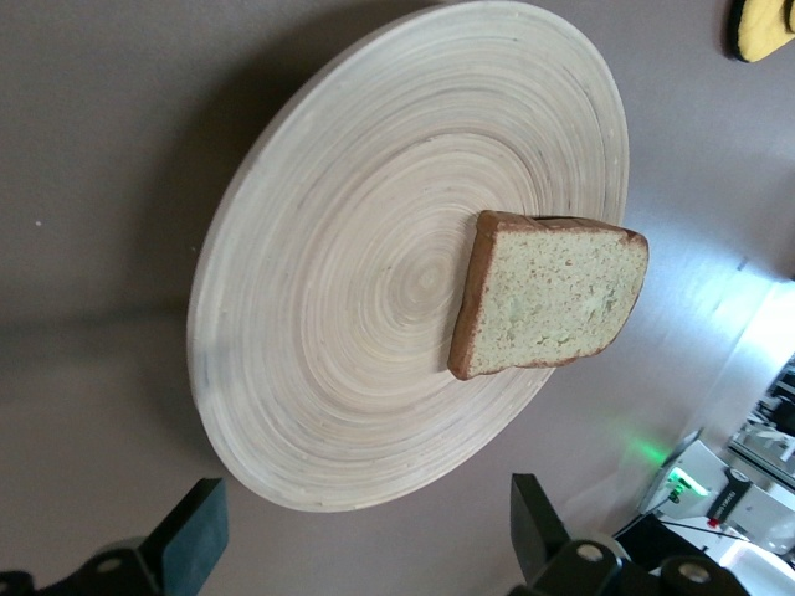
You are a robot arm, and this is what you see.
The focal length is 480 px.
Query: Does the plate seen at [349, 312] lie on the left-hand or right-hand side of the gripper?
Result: Left.
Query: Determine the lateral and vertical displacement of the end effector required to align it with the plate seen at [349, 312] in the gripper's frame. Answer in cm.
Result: 1.9 centimetres to the left, 4.8 centimetres up.
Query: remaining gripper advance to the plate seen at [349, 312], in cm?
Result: 11.0 centimetres.
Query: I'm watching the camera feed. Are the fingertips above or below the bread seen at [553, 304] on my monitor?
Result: Below.
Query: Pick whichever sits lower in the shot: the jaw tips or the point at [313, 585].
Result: The point at [313, 585].
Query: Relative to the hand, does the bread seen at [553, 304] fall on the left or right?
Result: Right.
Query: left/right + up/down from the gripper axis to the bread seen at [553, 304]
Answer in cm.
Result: 11.5 centimetres to the right, 4.6 centimetres up.
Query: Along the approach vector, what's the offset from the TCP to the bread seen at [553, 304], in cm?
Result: 17.2 centimetres.
